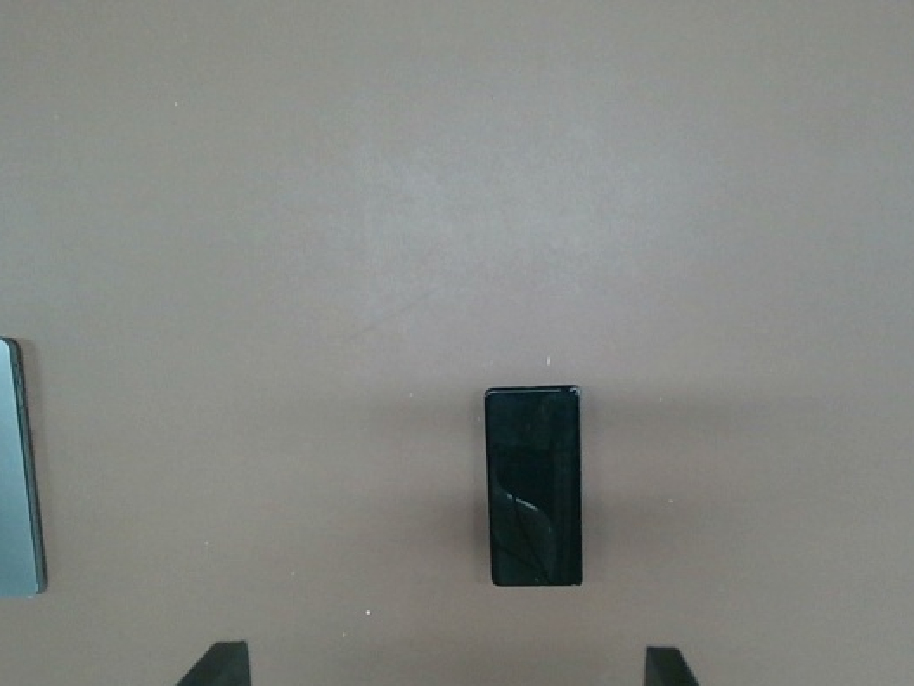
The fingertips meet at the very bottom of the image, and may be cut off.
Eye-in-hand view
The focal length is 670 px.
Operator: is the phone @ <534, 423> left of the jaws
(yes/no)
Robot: No
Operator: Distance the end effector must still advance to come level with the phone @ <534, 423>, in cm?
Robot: 34.6
